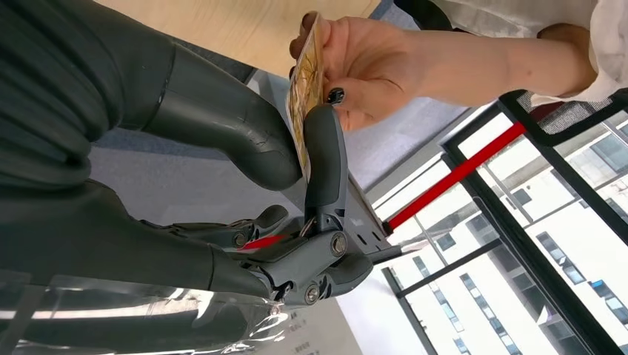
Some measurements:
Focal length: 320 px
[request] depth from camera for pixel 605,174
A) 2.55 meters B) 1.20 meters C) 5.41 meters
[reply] A
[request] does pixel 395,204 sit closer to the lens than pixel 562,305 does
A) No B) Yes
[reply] A
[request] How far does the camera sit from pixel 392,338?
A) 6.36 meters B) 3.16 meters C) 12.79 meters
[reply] B
